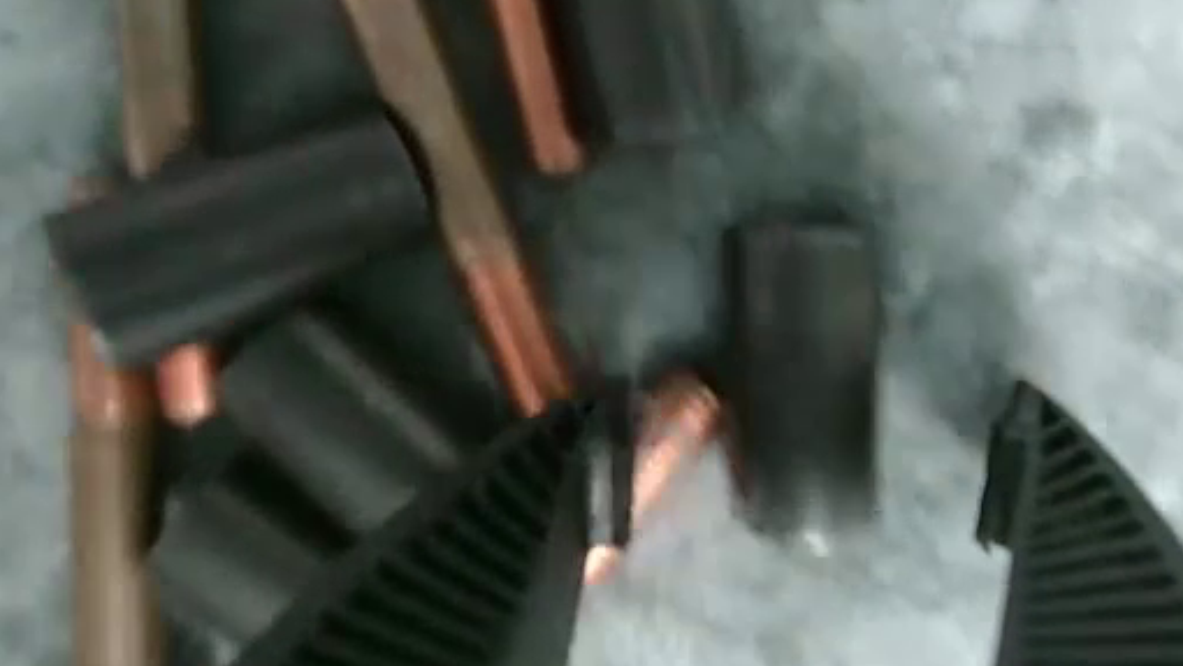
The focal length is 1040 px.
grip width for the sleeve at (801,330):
1.9cm
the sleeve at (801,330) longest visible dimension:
3.6cm
